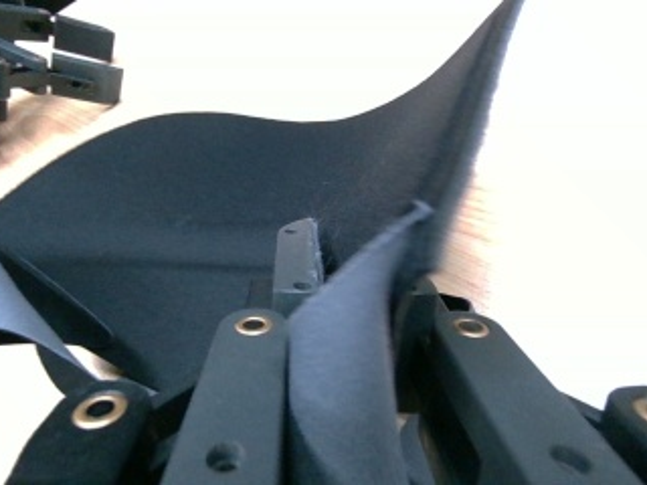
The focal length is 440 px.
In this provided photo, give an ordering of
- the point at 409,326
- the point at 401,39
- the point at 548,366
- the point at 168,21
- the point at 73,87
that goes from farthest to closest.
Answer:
the point at 168,21 > the point at 73,87 > the point at 401,39 > the point at 548,366 > the point at 409,326

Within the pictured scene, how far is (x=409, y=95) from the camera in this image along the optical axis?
0.20 m

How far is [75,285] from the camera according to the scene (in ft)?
0.61

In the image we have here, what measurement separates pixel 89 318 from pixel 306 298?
4.81 inches

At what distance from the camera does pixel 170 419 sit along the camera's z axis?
0.212 feet

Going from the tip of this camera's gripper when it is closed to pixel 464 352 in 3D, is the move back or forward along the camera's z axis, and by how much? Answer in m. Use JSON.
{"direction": "back", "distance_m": 0.045}

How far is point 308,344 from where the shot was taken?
0.07 meters

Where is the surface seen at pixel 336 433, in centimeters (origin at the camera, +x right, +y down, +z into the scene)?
(0.2, 2.4, 5.6)

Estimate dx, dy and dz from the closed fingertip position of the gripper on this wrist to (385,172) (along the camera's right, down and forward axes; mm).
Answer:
(20, -33, 56)

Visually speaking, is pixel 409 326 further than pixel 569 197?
No

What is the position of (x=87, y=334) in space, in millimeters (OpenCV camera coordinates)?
(-89, 35, 161)

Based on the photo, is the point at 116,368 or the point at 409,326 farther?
the point at 116,368

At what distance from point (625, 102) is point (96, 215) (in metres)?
0.23

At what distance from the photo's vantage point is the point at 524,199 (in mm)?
151

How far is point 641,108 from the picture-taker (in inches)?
6.30

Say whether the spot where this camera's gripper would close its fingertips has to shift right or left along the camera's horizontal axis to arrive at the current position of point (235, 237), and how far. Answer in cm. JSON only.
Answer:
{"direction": "left", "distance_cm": 3.9}

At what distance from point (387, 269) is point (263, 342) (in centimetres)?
3.0

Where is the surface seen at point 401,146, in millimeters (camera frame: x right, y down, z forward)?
(30, -38, 175)

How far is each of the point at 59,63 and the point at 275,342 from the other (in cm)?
26.3

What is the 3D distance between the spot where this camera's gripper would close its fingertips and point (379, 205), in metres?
0.05

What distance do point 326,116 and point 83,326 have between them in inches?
5.47

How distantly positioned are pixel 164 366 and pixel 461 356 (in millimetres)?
118

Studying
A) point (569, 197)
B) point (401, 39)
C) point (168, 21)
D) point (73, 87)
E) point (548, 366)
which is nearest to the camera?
point (548, 366)

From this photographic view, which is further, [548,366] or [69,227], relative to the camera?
[69,227]

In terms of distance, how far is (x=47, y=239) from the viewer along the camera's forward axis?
202 mm

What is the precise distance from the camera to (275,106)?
22.8cm

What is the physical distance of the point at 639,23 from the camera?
18.4 cm
